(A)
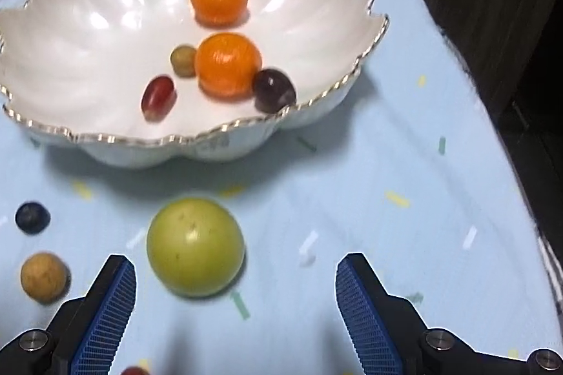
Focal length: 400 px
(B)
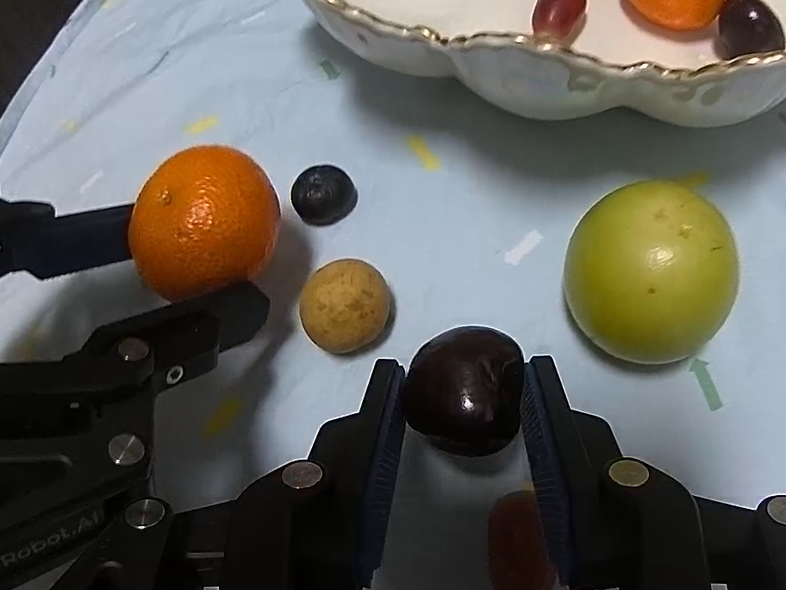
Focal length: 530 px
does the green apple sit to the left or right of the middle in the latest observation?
right

